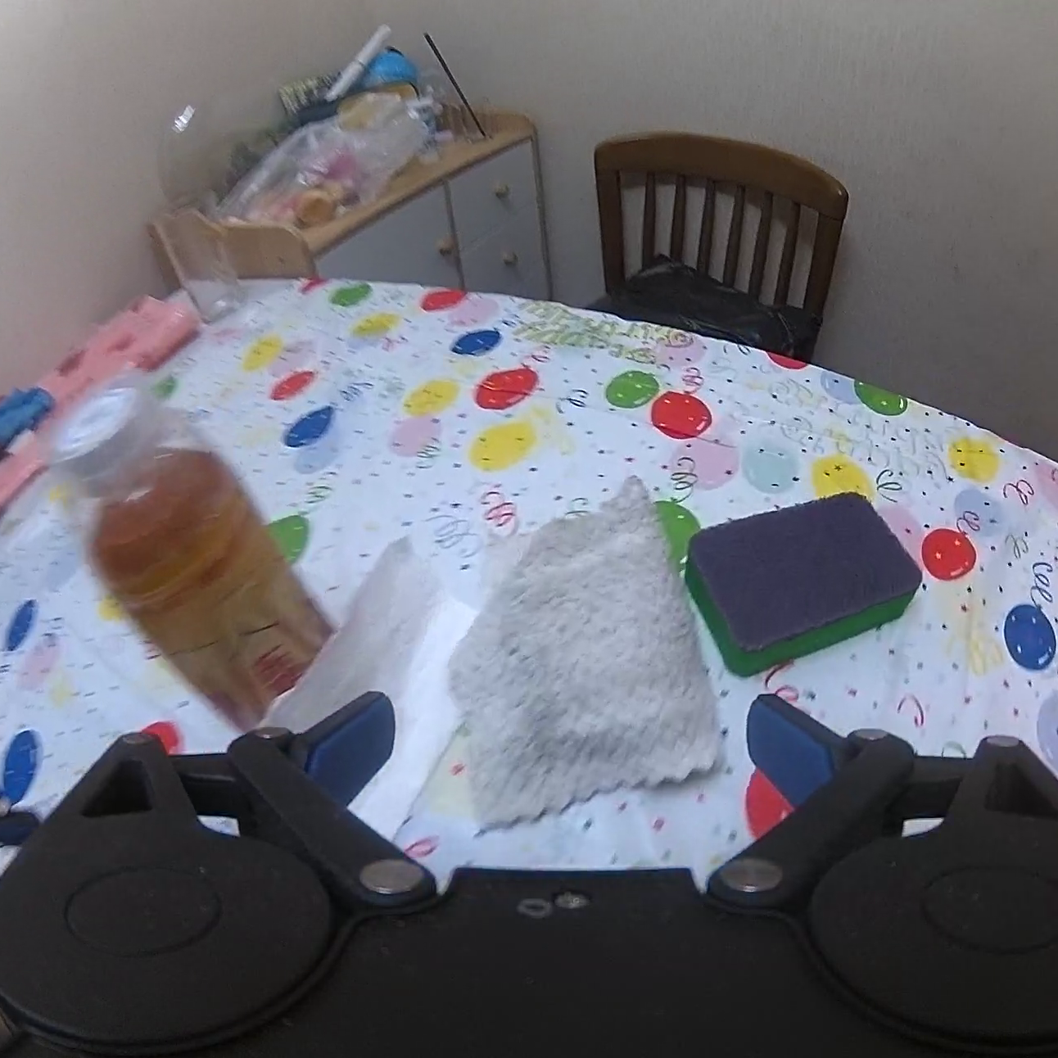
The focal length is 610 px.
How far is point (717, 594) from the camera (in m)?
0.27
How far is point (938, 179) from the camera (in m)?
0.71
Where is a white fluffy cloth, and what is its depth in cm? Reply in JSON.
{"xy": [580, 685], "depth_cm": 24.3}
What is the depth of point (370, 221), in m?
0.66
